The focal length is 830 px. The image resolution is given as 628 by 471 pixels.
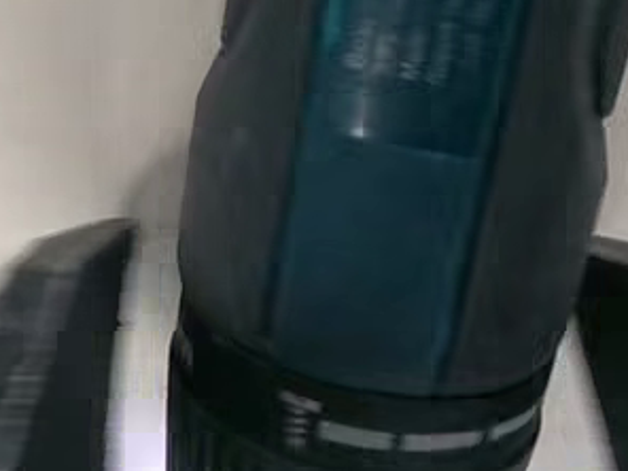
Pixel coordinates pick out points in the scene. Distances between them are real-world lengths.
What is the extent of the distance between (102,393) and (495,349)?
38mm

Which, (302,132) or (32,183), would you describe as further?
(32,183)

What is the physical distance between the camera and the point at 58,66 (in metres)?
0.090

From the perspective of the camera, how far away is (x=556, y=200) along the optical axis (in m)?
0.071

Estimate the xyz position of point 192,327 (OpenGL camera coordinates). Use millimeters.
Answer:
(-12, -9, -83)

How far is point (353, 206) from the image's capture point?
0.067 metres

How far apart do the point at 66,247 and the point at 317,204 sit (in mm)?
29

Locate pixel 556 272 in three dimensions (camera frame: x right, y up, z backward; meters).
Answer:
(0.022, -0.003, -0.076)

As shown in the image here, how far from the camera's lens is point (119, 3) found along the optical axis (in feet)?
0.286

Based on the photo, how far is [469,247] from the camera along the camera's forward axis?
0.226 ft

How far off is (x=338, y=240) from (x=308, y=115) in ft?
0.036

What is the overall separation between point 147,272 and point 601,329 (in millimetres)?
52

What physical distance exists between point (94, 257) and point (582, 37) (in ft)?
0.161

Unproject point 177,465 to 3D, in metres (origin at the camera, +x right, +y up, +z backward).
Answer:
(-0.014, -0.024, -0.090)

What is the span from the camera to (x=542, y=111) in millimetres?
66

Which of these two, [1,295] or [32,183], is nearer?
[1,295]

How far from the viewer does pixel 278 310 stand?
74 millimetres

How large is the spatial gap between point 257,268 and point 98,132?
0.105 ft

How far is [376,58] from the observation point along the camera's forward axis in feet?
0.205

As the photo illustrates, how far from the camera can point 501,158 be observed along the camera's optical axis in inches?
2.61
